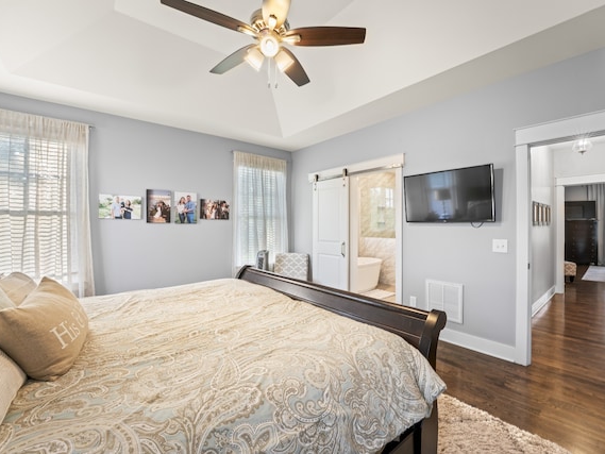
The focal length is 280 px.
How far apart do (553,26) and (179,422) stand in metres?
3.15

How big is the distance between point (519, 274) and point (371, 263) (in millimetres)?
3015

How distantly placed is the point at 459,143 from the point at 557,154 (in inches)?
159

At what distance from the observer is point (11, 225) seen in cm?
311

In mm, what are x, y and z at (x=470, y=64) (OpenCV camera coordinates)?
(1481, -1430, 2390)

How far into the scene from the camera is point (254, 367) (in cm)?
111

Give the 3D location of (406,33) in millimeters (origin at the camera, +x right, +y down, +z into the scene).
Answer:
(920, -1700, 2418)

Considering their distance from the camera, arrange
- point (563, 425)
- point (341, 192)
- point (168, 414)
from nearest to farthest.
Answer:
point (168, 414), point (563, 425), point (341, 192)

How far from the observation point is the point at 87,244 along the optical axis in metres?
3.45

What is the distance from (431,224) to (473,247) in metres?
0.53

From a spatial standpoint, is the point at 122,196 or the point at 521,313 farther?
the point at 122,196

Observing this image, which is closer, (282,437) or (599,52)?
(282,437)

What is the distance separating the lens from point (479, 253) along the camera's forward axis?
2.88 metres

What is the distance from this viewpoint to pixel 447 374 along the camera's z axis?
2.46 metres

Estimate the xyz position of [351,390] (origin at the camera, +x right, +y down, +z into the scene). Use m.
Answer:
(0.20, 0.65, 1.11)

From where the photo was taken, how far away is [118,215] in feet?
12.1

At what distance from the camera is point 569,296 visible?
481 cm

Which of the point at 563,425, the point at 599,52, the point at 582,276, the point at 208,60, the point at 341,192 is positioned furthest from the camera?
the point at 582,276

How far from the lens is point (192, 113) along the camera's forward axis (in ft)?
11.8

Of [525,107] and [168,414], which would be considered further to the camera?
[525,107]

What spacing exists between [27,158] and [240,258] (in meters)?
2.76

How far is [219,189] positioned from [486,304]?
12.7 feet

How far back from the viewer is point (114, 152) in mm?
3683
